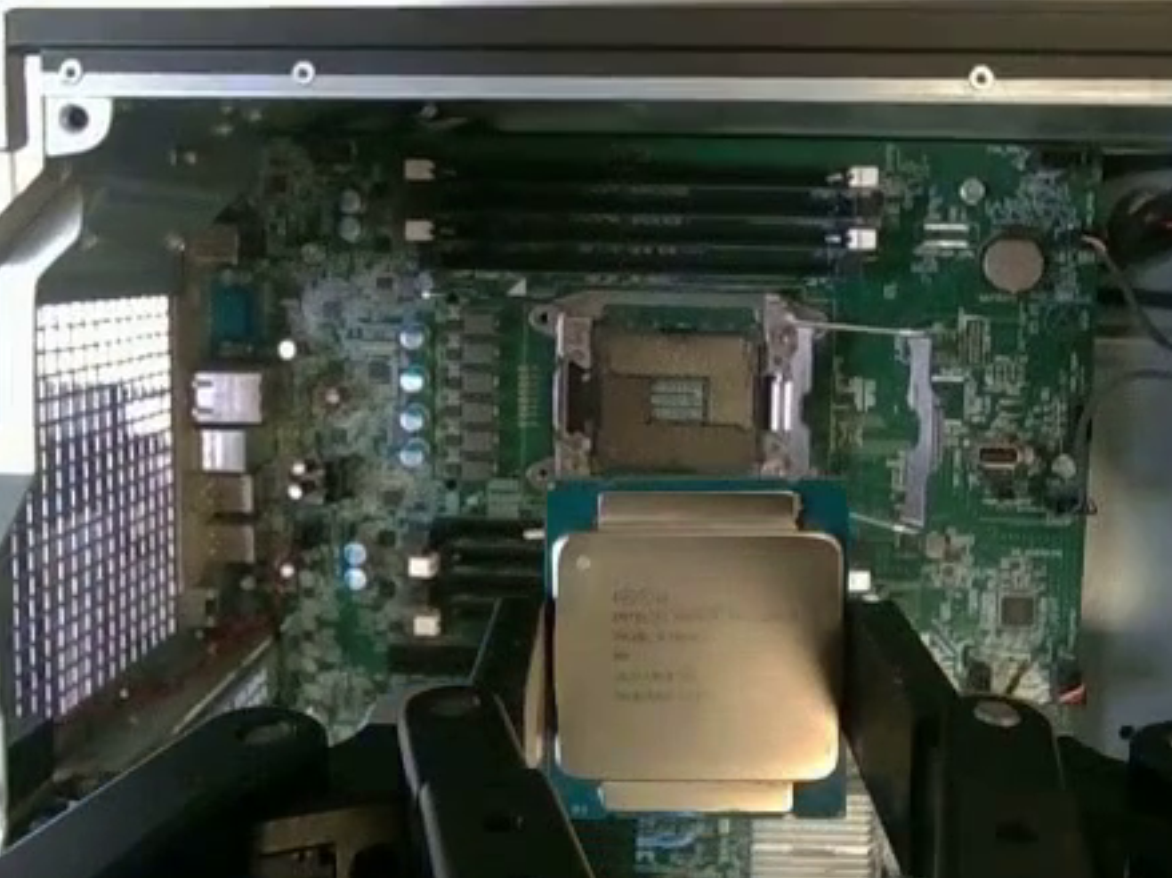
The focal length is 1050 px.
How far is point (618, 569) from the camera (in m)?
0.14
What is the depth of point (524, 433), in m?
0.37
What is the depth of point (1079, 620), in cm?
37.0
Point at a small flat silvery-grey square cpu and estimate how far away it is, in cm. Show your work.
Location: (695, 663)
Edge pixels: (698, 492), (698, 809)
Apparent size = 809 - 492 = 317 px
Real size ≈ 4.1 cm
Depth = focal length * real size / apparent size = 1050 * 4.1 / 317 = 13.6 cm
